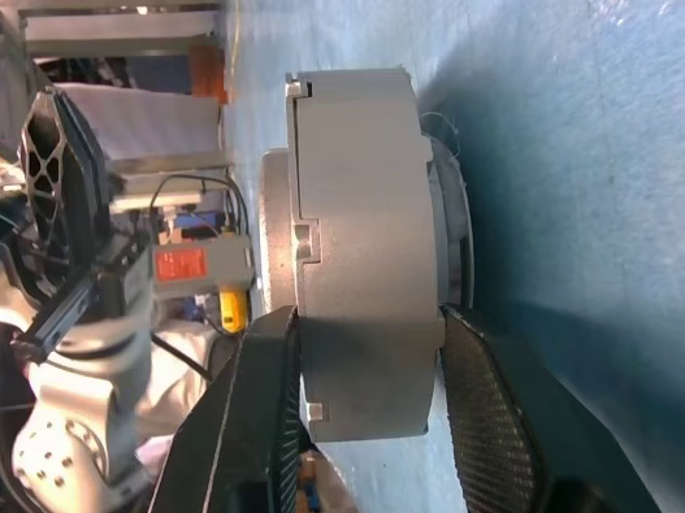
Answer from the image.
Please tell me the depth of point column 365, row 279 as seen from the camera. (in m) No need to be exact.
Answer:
The camera is 0.09 m from point column 365, row 279.
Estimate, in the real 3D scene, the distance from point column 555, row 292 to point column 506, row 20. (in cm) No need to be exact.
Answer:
Roughly 5 cm.
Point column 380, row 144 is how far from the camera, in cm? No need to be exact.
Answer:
Roughly 10 cm.
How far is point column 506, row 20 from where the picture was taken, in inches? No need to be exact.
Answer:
4 in, roughly.
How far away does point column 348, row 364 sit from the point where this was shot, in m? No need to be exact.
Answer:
Its depth is about 0.10 m.
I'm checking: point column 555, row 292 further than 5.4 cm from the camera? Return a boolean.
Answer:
True
